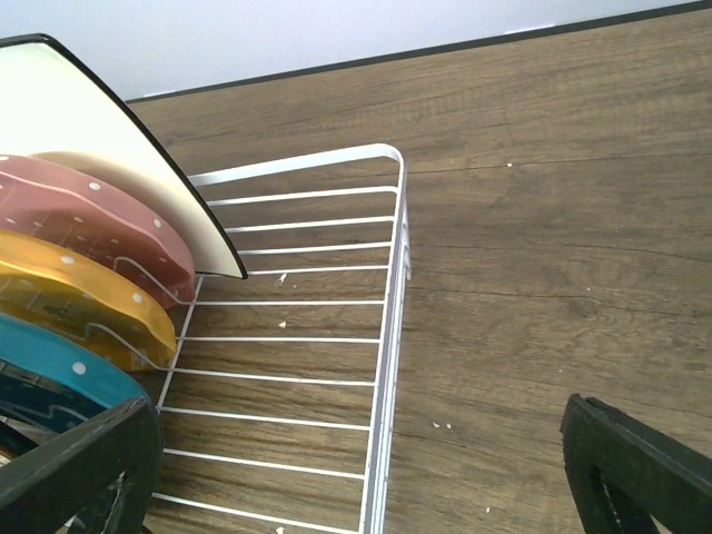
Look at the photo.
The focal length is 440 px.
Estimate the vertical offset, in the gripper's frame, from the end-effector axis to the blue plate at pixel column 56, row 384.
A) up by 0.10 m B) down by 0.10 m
B)
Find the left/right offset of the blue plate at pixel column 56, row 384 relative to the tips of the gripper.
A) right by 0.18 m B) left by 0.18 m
B)
